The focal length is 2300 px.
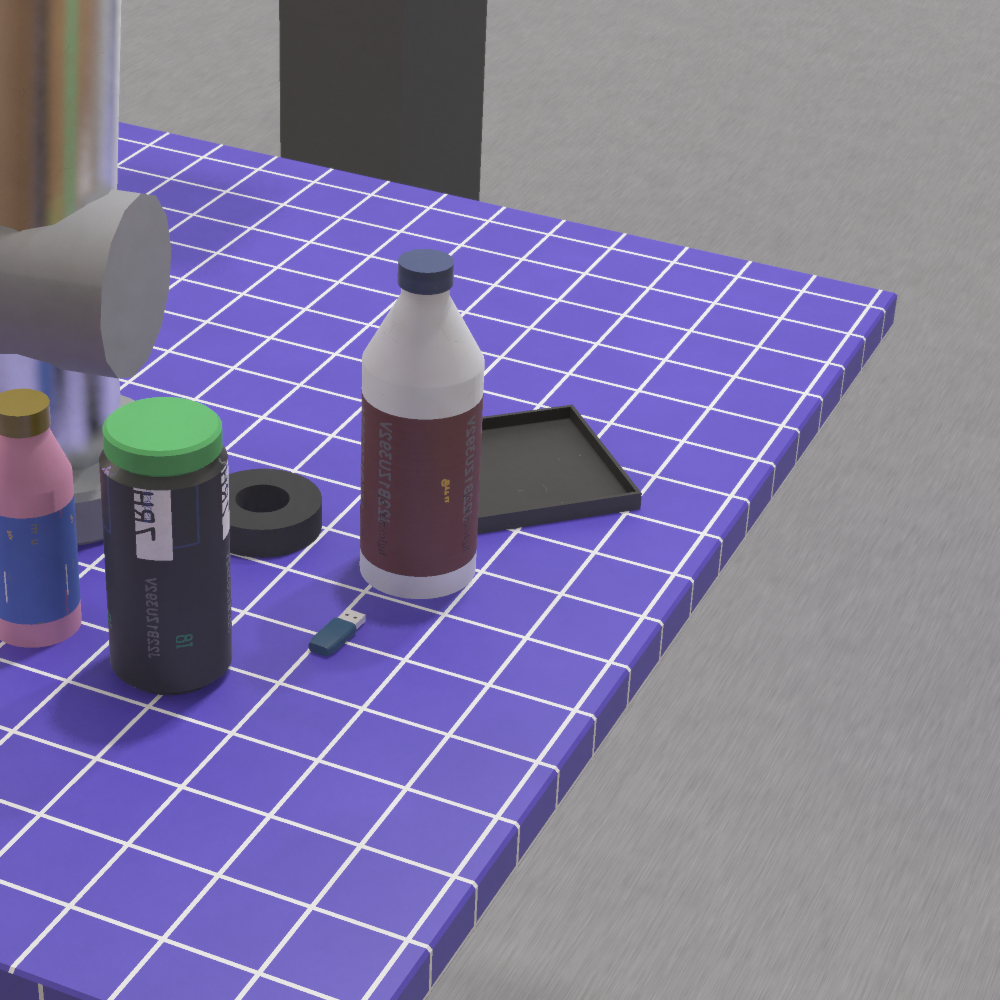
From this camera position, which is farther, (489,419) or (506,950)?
(506,950)

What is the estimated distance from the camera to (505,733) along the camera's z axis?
3.920 ft

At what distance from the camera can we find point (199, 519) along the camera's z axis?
115.7 cm

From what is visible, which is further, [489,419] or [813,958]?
[813,958]

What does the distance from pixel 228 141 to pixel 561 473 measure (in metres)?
2.955

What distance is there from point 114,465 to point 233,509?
0.632ft

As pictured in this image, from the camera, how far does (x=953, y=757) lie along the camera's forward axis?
8.946 feet

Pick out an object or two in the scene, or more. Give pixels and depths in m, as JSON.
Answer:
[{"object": "jar", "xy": [166, 545], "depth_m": 1.157}, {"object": "bottle", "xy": [35, 527], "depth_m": 1.205}]

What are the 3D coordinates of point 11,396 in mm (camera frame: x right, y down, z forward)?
(-254, -54, 1198)

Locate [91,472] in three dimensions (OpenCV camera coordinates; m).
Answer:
(-0.237, -0.016, 1.336)

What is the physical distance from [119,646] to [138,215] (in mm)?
250

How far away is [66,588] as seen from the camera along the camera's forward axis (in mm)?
1236

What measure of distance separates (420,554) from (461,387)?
10.4 centimetres

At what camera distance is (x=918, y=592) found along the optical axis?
303.3 cm

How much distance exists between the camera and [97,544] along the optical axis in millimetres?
1335

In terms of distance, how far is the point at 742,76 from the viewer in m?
4.657

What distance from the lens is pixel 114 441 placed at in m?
1.141

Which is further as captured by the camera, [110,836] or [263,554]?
[263,554]
